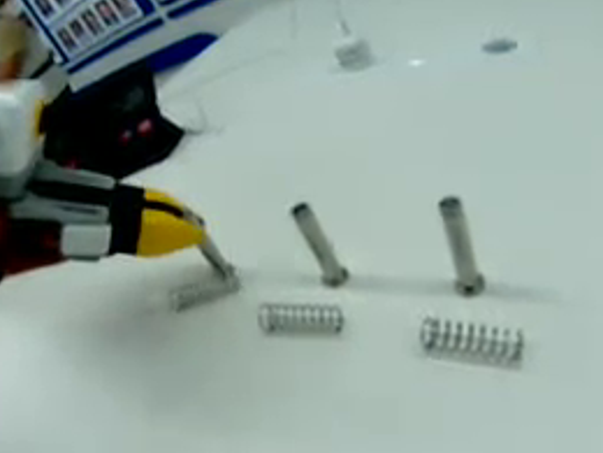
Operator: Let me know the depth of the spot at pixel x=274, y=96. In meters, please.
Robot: 0.608 m
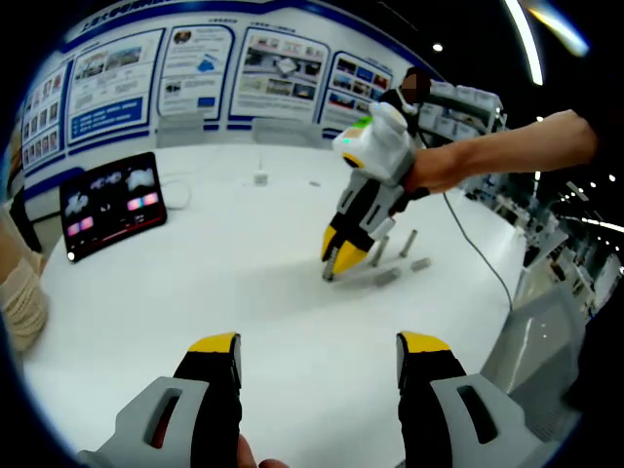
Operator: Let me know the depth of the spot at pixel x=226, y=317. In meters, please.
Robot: 0.203 m
